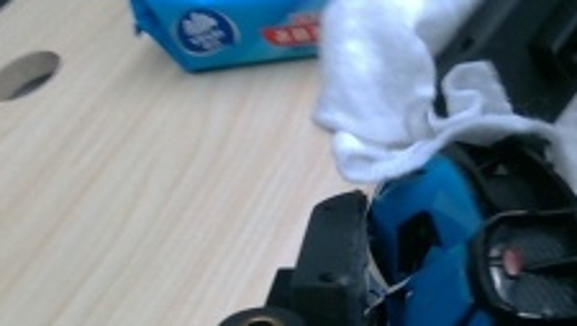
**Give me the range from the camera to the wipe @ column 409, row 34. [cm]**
9 cm

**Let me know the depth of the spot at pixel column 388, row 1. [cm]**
9 cm

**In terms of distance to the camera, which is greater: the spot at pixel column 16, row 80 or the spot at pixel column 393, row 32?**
the spot at pixel column 16, row 80

